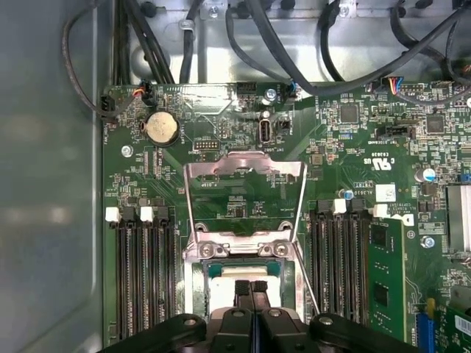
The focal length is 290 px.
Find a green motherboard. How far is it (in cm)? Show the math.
Position in the image: (383, 159)
Opposite edges: (105, 217), (465, 217)
Size in the image = 465 − 105 = 360 px
True size ≈ 21.8 cm
Distance = focal length × true size / size in the image = 290 × 21.8 / 360 = 17.6 cm
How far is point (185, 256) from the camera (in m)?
0.184
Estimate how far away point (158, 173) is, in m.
0.189
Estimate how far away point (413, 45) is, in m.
0.182
